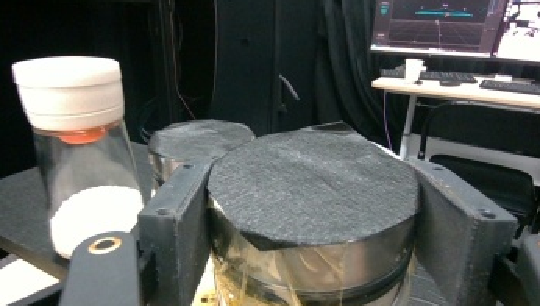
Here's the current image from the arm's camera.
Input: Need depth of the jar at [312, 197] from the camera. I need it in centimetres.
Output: Roughly 6.8 cm.
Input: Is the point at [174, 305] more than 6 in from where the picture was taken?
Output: No.
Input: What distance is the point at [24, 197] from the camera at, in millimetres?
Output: The depth is 327 mm.
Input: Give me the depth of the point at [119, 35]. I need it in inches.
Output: I'd say 57.8 in.
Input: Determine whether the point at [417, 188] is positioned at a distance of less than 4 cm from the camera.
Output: No.
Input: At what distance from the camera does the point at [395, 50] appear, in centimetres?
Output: The camera is 175.2 cm from the point at [395, 50].
